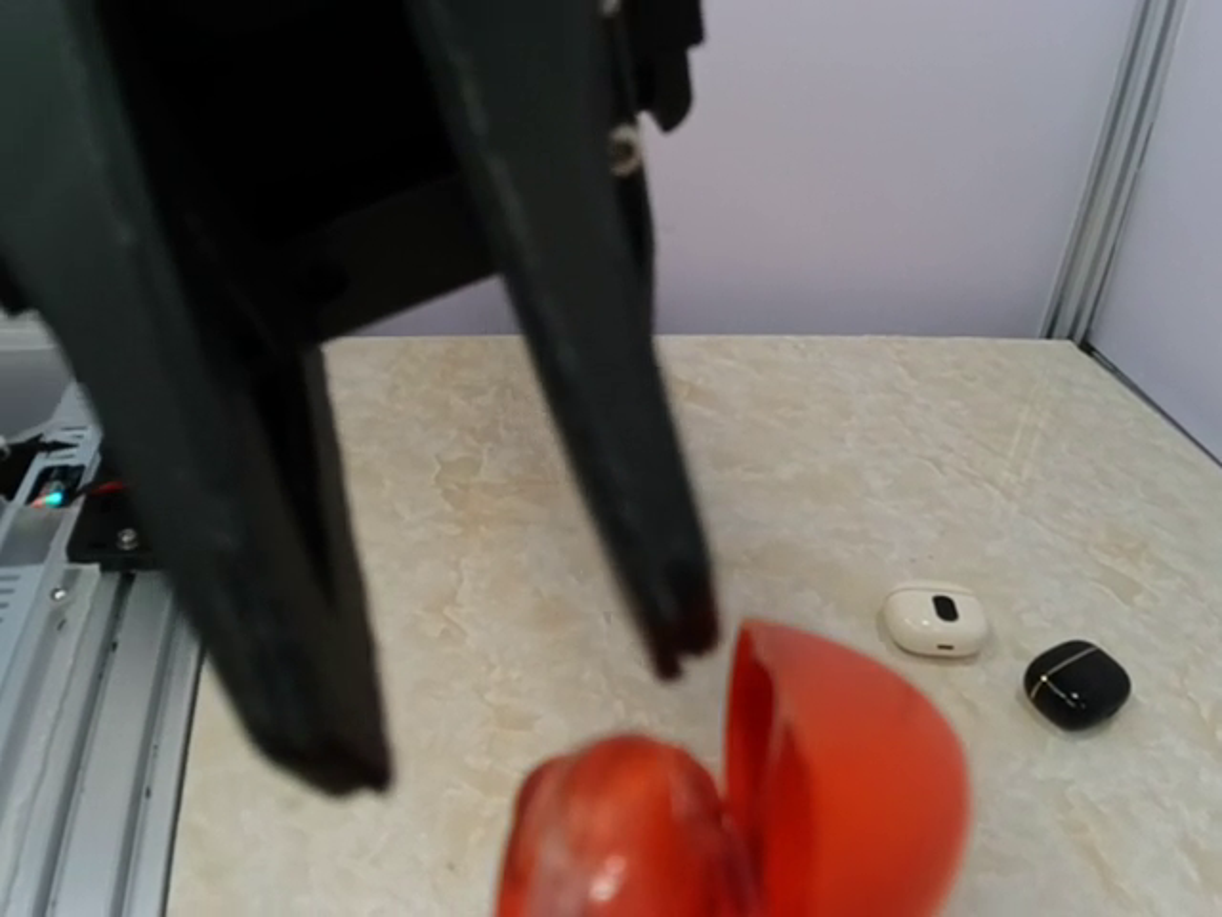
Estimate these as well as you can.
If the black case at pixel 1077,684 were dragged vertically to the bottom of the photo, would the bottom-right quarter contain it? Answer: yes
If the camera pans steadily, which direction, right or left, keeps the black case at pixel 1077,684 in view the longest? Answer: right
